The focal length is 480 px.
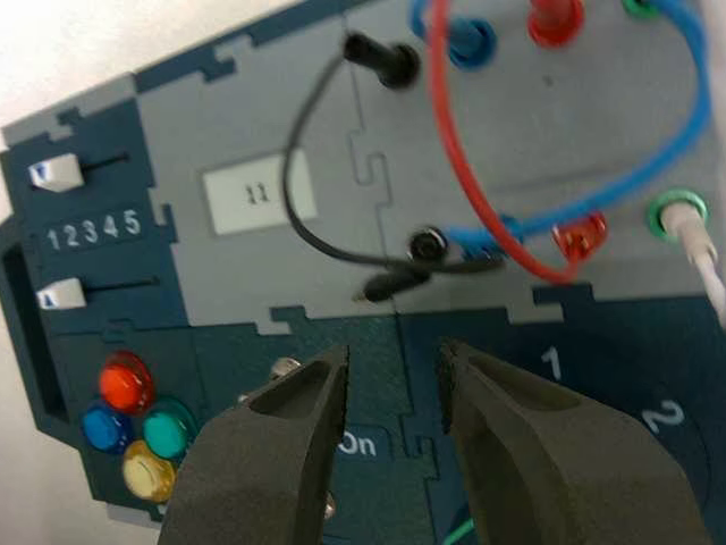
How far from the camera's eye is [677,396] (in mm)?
135

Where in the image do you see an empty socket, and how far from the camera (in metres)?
(427, 242), 0.158 metres

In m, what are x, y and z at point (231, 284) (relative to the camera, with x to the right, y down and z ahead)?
(-0.054, 0.005, 0.200)

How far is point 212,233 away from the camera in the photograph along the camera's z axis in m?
0.200

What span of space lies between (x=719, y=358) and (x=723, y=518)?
0.156ft

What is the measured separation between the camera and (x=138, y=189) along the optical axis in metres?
0.212

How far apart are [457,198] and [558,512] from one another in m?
0.099

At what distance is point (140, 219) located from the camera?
21.6 centimetres

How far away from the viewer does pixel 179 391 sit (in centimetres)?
22.7

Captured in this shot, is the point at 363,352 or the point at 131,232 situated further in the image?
the point at 131,232

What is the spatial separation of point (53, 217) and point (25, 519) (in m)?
0.441

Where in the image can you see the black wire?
[294, 218]

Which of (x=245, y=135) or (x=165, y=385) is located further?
(x=165, y=385)

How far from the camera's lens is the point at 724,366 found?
5.08 inches

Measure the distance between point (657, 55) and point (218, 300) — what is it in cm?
17.4

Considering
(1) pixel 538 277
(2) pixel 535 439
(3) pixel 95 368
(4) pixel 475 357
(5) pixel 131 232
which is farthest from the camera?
(3) pixel 95 368

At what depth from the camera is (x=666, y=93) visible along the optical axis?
12.3 cm

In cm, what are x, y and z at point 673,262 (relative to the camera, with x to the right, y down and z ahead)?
(8.4, -0.3, 13.0)

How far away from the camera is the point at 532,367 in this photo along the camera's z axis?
152 mm
